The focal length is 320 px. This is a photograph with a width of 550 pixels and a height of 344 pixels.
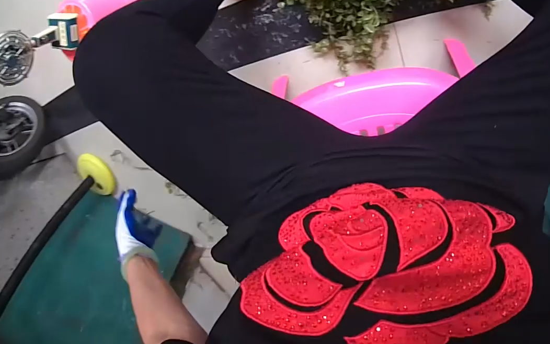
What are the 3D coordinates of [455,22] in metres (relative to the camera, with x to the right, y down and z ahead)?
(0.392, -0.322, 0.566)

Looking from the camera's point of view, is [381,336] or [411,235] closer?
[381,336]

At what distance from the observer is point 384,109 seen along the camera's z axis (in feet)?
1.446

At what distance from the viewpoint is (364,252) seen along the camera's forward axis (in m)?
0.209

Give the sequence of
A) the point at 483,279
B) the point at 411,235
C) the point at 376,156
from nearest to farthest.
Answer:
the point at 483,279, the point at 411,235, the point at 376,156

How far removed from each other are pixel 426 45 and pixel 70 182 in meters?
1.411

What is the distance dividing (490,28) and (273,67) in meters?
0.523

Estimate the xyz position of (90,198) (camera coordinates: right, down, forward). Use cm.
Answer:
(-77.9, 14.2, 119.2)

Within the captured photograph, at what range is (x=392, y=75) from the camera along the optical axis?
43.9cm

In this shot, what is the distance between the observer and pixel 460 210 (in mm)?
205

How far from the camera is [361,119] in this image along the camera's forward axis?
0.457m

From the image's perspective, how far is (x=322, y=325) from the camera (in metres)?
0.179

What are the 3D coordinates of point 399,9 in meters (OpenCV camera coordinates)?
(0.253, -0.334, 0.567)

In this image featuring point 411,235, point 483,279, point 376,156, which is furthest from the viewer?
point 376,156

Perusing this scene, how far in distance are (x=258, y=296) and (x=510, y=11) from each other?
2.419 ft

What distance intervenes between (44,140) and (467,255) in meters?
1.481

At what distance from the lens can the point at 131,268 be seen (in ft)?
1.589

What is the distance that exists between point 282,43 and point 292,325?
64.1 cm

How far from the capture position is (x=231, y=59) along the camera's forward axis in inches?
29.14

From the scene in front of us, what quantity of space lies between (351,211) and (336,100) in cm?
24.1

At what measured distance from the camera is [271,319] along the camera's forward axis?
191 millimetres
